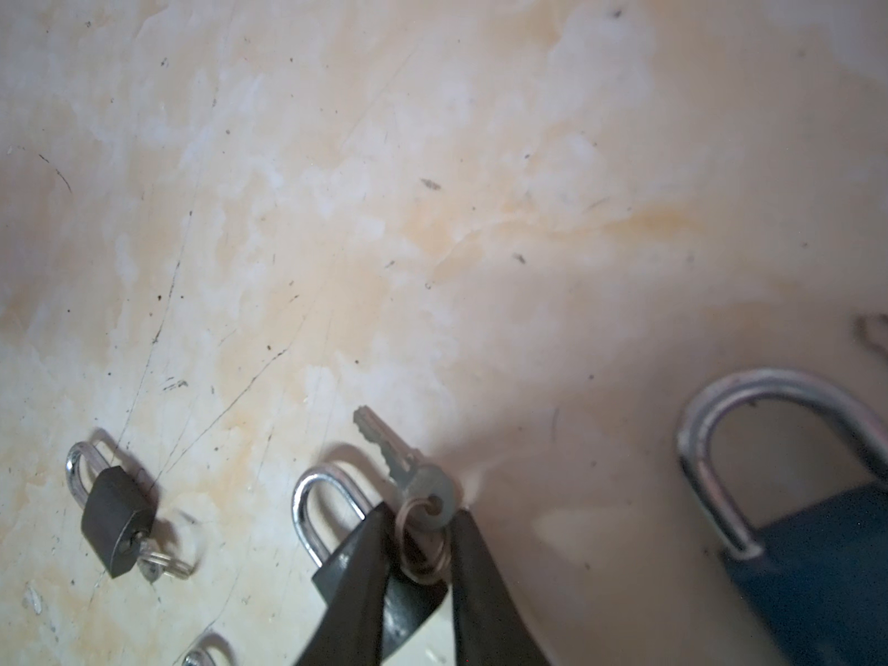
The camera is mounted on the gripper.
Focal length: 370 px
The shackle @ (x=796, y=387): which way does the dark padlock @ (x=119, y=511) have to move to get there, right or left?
right
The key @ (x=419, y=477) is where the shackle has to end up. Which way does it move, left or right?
left
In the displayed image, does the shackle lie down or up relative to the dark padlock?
up
